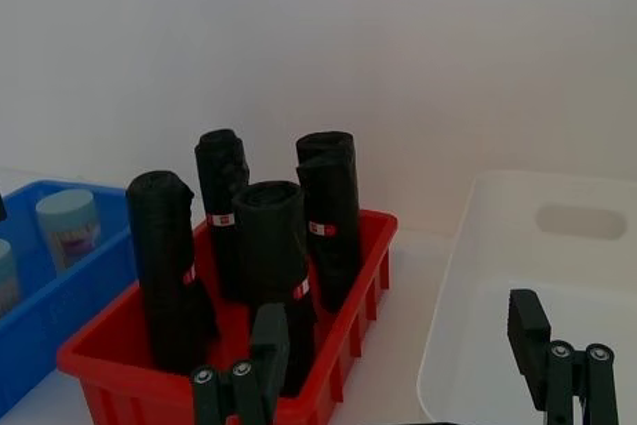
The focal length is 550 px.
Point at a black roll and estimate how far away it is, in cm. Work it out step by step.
Position in the image: (181, 316)
Edges: (139, 278), (193, 268)
Span in pixels = sqrt((193 - 139)**2 + (278 - 268)**2) = 55 px
Actual span ~ 3.7 cm
Distance = focal length * actual span / span in pixels = 550 * 3.7 / 55 = 37.0 cm
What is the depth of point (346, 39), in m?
0.558
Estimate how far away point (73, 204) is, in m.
0.509
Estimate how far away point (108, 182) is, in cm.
73.2
